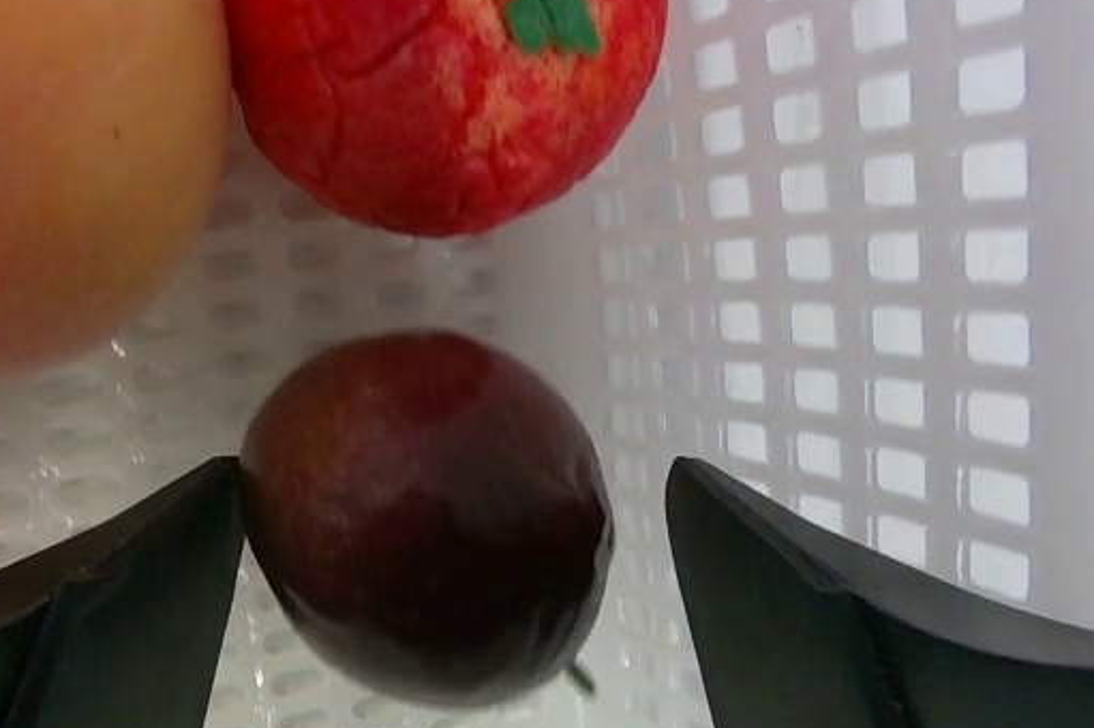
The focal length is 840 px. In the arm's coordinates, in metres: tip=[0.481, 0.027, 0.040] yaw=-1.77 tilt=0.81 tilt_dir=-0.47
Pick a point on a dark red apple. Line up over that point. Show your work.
Dark red apple: at (433, 534)
Going straight down, the gripper lands at: (452, 480)
Error right in the image ≈ -0.012 m
Error up in the image ≈ 0.001 m
Image right, in the arm's axes = (cos(yaw), sin(yaw)) = (cos(-1.77), sin(-1.77)) = (-0.198, -0.980)
Image up, in the arm's axes = (-sin(yaw), cos(yaw)) = (0.980, -0.198)
Move = error right * image right + error up * image up = -0.012 * (-0.198, -0.980) + 0.001 * (0.980, -0.198) = (0.003, 0.012) m
Target = tip + move = (0.481, 0.027) + (0.003, 0.012) = (0.484, 0.039) m
Length of the move = sqrt(0.003^2 + 0.012^2) = 0.012 m
Lined up before moving (within 0.02 m)? 0.012 < 0.02, so yes
